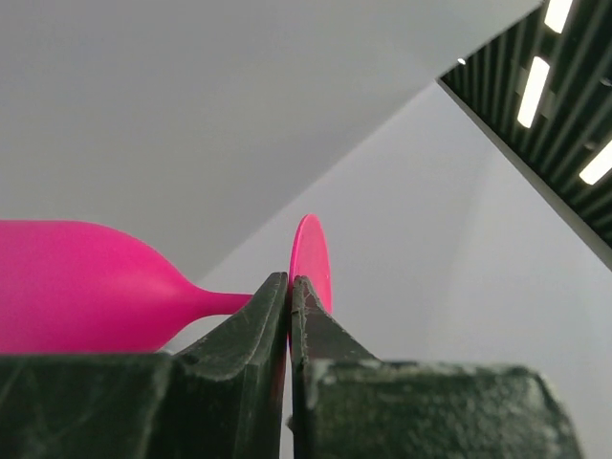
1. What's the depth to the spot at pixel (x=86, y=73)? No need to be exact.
Looking through the camera, the spot at pixel (x=86, y=73) is about 0.48 m away.
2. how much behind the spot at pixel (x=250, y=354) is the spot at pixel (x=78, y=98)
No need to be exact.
The depth gap between the spot at pixel (x=250, y=354) and the farther spot at pixel (x=78, y=98) is 0.42 m.
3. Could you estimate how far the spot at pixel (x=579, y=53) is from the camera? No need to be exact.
The range from the camera to the spot at pixel (x=579, y=53) is 2.52 m.
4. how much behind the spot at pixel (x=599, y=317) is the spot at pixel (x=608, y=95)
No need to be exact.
The spot at pixel (x=608, y=95) is more remote from the camera than the spot at pixel (x=599, y=317) by 1.71 m.
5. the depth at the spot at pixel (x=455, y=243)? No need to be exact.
In camera coordinates, the spot at pixel (x=455, y=243) has a depth of 0.91 m.
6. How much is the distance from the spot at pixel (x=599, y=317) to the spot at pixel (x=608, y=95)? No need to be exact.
The 3D distance between the spot at pixel (x=599, y=317) and the spot at pixel (x=608, y=95) comes to 2.36 m.
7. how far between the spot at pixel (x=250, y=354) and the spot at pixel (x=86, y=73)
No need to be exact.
A string stretched from the spot at pixel (x=250, y=354) to the spot at pixel (x=86, y=73) would measure 0.51 m.
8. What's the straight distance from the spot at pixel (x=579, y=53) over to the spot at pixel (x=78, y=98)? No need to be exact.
Taking depth into account, the spot at pixel (x=579, y=53) and the spot at pixel (x=78, y=98) are 2.95 m apart.
